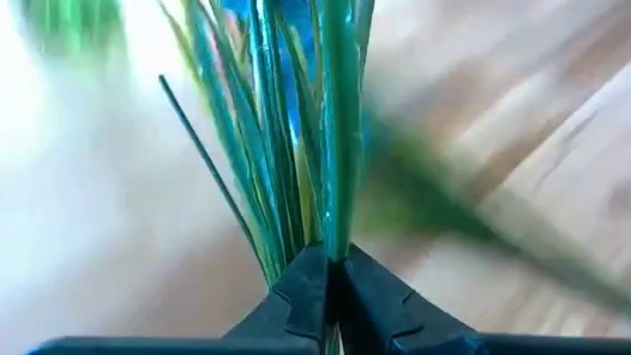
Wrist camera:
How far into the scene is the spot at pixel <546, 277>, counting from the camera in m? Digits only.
0.234

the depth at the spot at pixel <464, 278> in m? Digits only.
0.221

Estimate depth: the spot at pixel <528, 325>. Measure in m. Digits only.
0.215

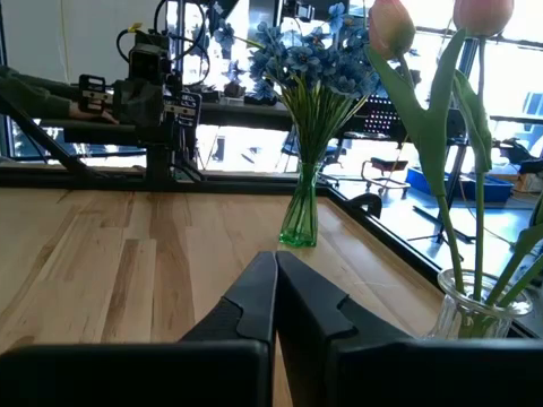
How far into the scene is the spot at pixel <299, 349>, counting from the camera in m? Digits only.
0.076

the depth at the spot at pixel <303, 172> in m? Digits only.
0.557

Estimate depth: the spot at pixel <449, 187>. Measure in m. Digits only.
3.247

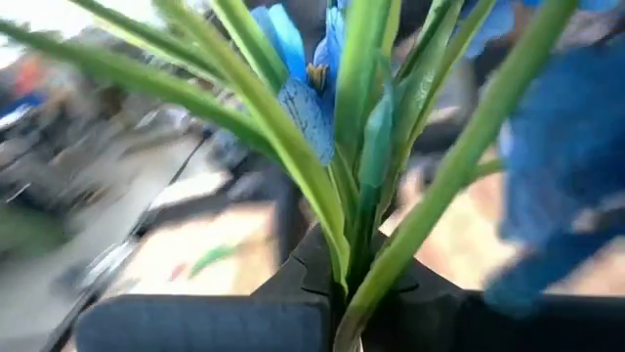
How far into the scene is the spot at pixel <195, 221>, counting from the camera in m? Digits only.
0.670

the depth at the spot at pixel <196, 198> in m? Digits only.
0.729

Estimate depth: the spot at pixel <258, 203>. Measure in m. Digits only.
0.659

